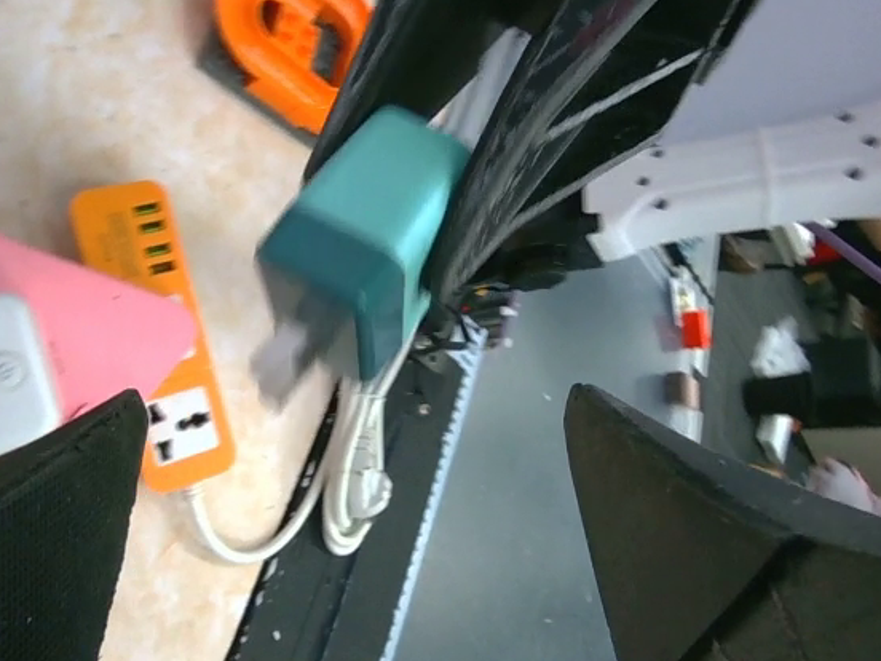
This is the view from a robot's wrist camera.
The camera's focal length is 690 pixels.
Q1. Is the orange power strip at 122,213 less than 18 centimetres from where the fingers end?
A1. no

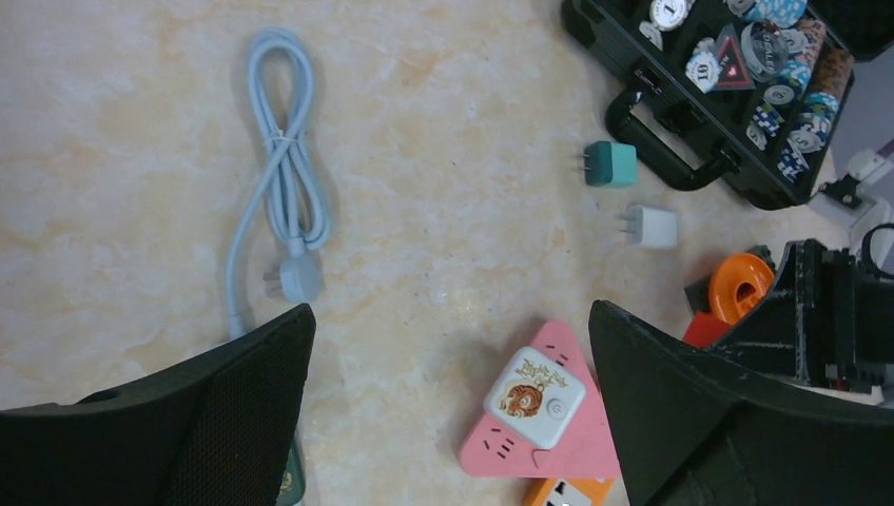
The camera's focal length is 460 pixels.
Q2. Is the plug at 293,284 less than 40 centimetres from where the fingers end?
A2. yes

